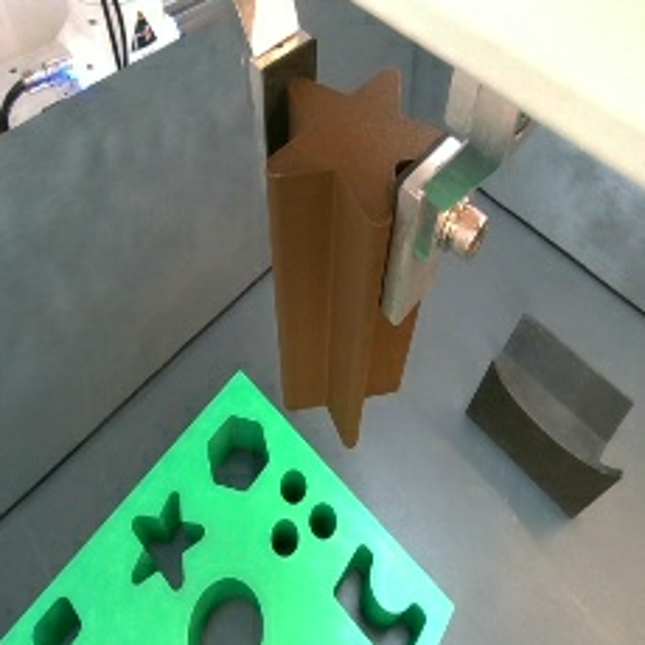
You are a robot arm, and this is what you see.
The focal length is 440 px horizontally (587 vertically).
1. Is point column 164, row 595 less than 19 cm from the camera?
No.
2. Check which of point column 399, row 234 and the board at column 127, row 609 is farther from the camera.
The board at column 127, row 609.
3. Give the range difference of point column 228, row 335 relative to point column 93, row 276. Report lengths in cm.
Roughly 7.6 cm.
4. What's the distance to point column 105, row 309 from the camera position? Report lengths in cm.
Roughly 41.2 cm.
5. Need depth of point column 88, row 469 from the camera. Report lengths in cm.
Roughly 40.0 cm.
6. Is point column 567, row 629 out past 70 cm from the camera?
No.
